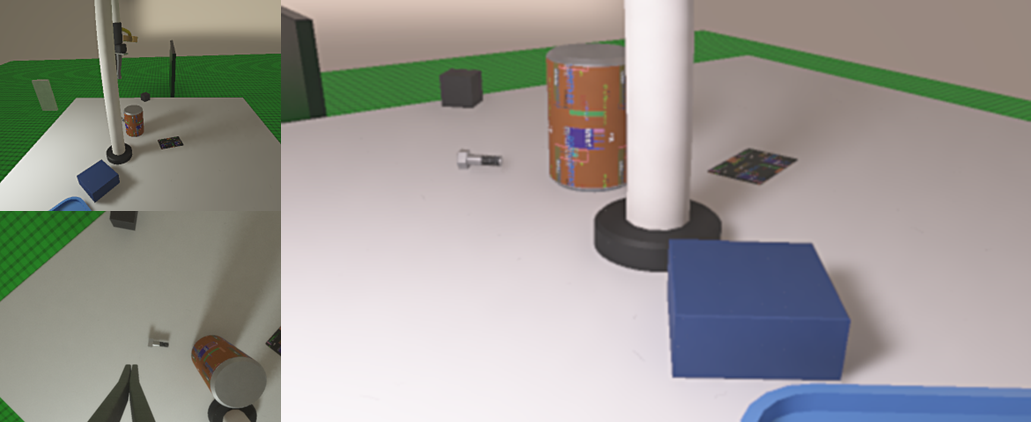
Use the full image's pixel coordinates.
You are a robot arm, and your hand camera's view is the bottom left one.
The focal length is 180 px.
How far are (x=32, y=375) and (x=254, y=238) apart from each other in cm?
47.6

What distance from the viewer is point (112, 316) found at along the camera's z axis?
32.9 centimetres

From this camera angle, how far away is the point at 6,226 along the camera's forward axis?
115.0 cm

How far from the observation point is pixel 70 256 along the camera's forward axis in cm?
31.3

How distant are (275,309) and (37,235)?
1317mm

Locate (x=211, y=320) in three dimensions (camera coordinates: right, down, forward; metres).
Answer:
(0.130, 0.008, 0.326)

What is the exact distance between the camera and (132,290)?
320 millimetres

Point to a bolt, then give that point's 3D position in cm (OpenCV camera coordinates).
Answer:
(157,343), at (3.0, 4.9, 32.3)

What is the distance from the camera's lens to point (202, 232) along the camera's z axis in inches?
11.83

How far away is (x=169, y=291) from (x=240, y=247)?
0.460 ft

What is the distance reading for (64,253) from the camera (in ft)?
1.025

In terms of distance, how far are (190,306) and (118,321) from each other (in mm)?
135

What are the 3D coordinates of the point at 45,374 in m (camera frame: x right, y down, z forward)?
(-0.186, 0.114, 0.353)

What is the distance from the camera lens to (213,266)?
1.016ft

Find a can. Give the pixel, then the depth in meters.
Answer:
(228, 372), 0.226 meters

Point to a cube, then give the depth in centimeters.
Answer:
(124, 211), 26.5 centimeters

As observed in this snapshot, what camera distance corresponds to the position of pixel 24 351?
0.345m
